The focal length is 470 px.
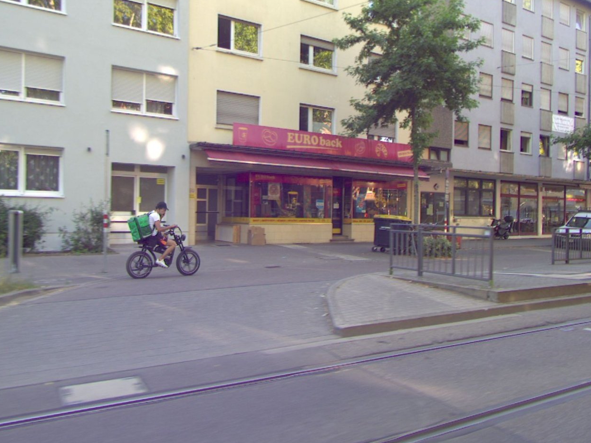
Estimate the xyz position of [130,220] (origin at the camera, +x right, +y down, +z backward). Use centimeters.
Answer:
(-340, -2, -935)

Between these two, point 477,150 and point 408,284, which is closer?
point 408,284

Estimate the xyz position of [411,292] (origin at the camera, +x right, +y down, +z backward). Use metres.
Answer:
(1.83, 1.08, -7.77)

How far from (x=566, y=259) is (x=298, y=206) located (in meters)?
10.3

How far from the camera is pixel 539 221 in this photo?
3576 cm

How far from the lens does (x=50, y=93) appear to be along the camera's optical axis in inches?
566

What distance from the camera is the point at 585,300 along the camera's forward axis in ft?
28.2

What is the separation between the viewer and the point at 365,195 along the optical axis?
2297cm

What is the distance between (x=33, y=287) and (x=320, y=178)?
14.8 metres

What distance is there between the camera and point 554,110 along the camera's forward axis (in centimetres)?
3171

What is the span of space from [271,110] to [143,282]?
12330 mm

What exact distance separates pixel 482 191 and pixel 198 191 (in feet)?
55.1

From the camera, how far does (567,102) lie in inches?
1285

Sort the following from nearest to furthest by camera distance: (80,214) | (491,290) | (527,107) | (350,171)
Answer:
(491,290) < (80,214) < (350,171) < (527,107)

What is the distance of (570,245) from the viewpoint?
14161 mm

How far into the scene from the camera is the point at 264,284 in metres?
8.41

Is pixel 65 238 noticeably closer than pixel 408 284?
No

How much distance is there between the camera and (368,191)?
84.4 ft

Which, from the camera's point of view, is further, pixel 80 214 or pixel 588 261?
pixel 80 214

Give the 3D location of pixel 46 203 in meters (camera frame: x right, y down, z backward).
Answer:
(-7.82, -0.53, -13.94)

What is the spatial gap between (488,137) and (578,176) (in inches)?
292

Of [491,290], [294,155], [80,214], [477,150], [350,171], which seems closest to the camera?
[491,290]

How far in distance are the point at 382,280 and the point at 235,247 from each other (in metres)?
7.91
